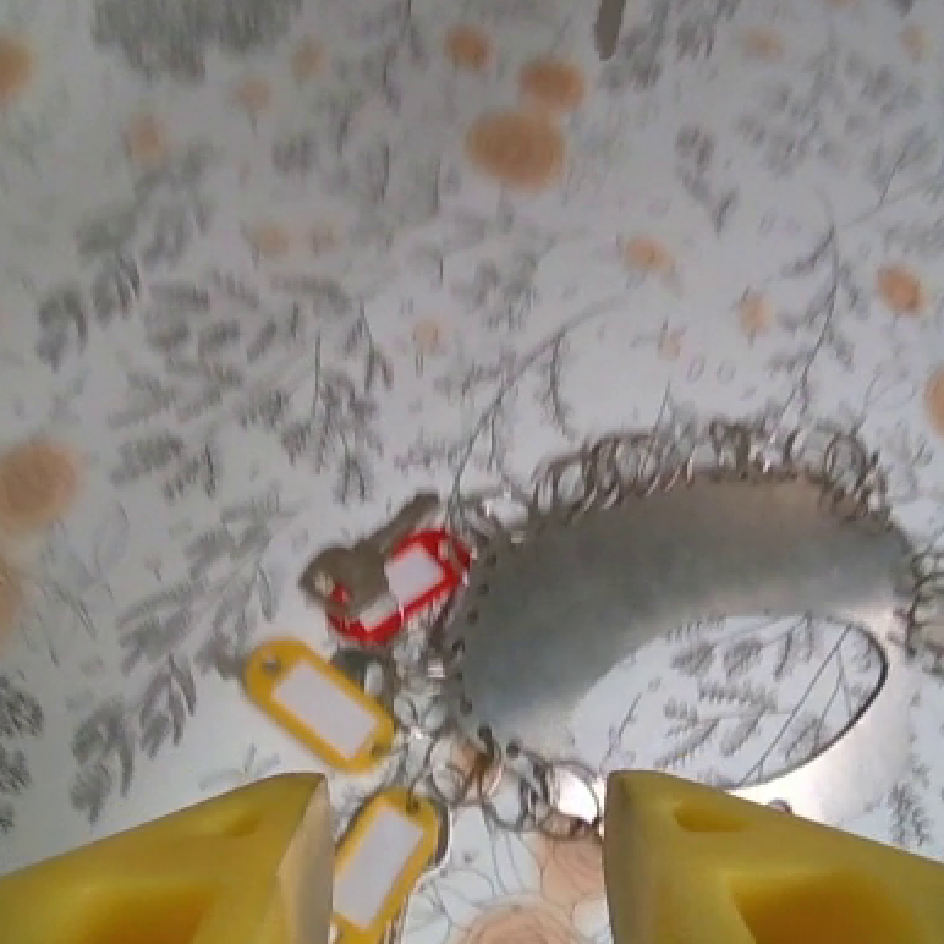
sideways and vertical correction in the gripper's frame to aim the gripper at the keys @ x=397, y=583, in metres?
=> left 0.019 m; down 0.092 m
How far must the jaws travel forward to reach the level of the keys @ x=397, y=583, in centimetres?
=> 18.4 cm
